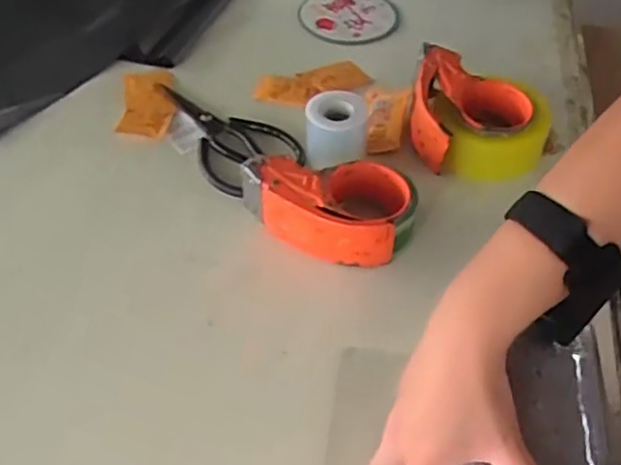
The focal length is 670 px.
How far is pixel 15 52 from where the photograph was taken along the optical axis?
0.877 metres

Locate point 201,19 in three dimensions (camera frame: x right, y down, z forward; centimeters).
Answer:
(-13.6, -26.7, 85.6)

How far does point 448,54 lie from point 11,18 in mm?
557

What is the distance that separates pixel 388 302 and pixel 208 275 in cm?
16.4

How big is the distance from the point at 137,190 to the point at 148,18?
0.842 feet

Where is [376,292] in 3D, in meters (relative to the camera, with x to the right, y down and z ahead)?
(0.061, 0.056, 0.612)

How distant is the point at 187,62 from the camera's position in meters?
0.847

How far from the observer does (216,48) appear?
0.869 metres

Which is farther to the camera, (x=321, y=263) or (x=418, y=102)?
(x=418, y=102)

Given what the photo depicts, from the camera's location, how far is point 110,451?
0.527 metres

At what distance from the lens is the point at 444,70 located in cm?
75.7

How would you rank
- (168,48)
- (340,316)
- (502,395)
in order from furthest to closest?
(168,48), (340,316), (502,395)

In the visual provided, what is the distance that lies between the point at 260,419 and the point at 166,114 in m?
0.393

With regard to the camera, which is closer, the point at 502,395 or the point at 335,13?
the point at 502,395

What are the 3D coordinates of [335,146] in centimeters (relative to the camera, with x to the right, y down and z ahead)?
(2.6, -9.0, 69.6)

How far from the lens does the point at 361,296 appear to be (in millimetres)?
606

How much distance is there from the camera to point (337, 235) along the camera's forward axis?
59.9 cm

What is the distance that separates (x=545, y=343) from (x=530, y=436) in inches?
2.65

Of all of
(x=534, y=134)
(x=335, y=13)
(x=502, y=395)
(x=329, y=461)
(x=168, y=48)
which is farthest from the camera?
(x=335, y=13)

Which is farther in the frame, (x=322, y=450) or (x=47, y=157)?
(x=47, y=157)

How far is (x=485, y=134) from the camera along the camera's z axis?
0.693m

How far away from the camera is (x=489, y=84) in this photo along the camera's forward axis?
0.732 metres

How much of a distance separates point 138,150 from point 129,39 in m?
0.189
